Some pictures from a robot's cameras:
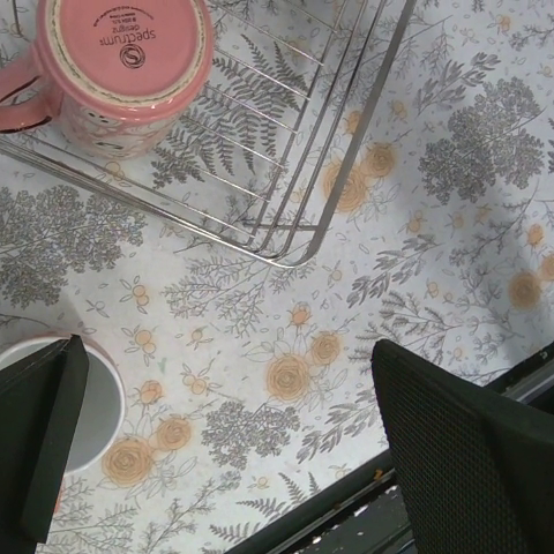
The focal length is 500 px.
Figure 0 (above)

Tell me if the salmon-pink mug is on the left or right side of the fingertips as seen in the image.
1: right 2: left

2

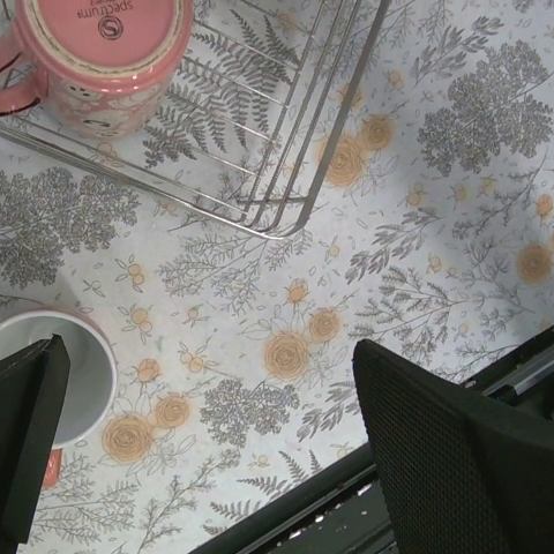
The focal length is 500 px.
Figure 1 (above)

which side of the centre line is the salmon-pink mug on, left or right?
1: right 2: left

2

